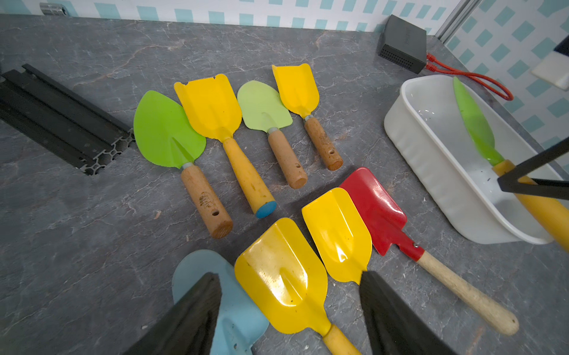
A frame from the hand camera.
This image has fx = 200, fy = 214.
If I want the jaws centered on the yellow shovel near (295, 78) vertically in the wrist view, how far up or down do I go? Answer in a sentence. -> Relative to where the jaws point in the wrist view, the yellow shovel near (295, 78) is 68 millimetres up.
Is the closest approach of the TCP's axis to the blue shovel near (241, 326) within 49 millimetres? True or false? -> False
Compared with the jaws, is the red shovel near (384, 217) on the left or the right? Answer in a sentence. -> To grasp the red shovel near (384, 217), the jaws have to slide right.
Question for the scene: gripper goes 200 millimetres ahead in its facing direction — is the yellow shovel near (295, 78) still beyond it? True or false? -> True
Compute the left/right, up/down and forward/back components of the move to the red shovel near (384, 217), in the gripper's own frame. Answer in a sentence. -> In gripper coordinates, the offset from the fingertips to the red shovel near (384, 217) is 125 millimetres right, 78 millimetres down and 142 millimetres forward.
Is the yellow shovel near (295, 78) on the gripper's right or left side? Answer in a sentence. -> From the hand's current position, the yellow shovel near (295, 78) is to the right.
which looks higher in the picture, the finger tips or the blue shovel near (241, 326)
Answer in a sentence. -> In the picture, the finger tips appear higher than the blue shovel near (241, 326).
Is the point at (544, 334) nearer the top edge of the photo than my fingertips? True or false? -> False.
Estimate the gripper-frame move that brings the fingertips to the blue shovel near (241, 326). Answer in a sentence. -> The TCP reaches the blue shovel near (241, 326) after a tool-frame translation of 40 millimetres left, 105 millimetres down and 36 millimetres forward.
